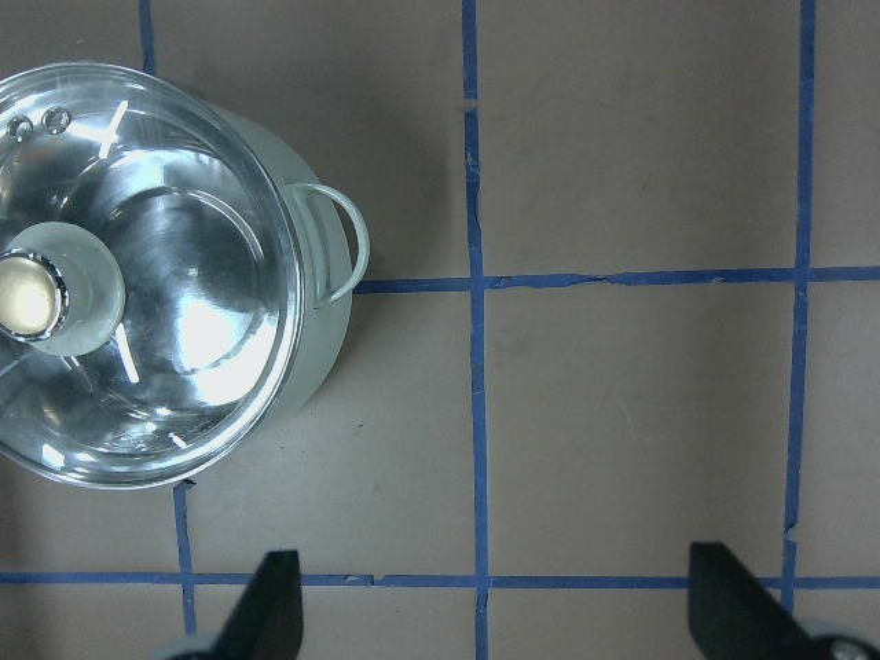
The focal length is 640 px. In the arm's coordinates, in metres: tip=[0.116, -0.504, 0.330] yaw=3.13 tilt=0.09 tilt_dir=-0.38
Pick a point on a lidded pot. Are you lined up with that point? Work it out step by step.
Lidded pot: at (321, 351)
Where the gripper would land: (495, 379)
Error right in the picture ≈ -0.113 m
Error up in the picture ≈ 0.031 m
Picture right, in the arm's axes = (cos(yaw), sin(yaw)) = (cos(3.13), sin(3.13)) = (-1.000, 0.012)
Picture up, in the arm's axes = (-sin(yaw), cos(yaw)) = (-0.012, -1.000)
Move = error right * picture right + error up * picture up = -0.113 * (-1.000, 0.012) + 0.031 * (-0.012, -1.000) = (0.113, -0.032) m
Target = tip + move = (0.116, -0.504) + (0.113, -0.032) = (0.229, -0.536) m
Length of the move = sqrt(0.113^2 + (-0.032)^2) = 0.117 m
Lined up (within 0.02 m)? 0.117 >= 0.02, so no
